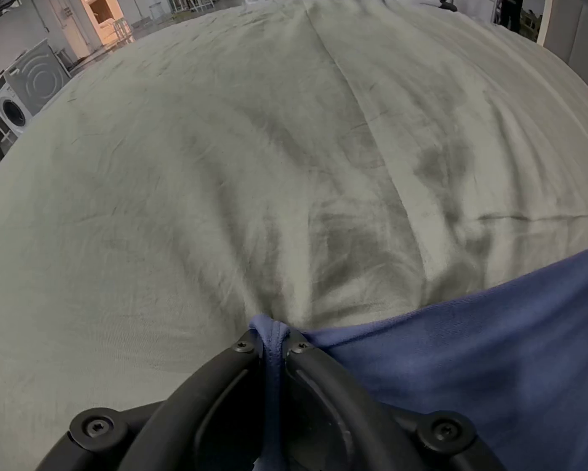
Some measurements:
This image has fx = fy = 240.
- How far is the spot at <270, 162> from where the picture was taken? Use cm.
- ~13 centimetres
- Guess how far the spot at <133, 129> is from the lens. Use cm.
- ~18 centimetres
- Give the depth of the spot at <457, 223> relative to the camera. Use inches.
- ~4 inches
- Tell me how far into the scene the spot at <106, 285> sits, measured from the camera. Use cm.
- ~11 centimetres
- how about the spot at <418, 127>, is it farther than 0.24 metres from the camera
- no
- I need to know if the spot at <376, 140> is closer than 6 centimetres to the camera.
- no
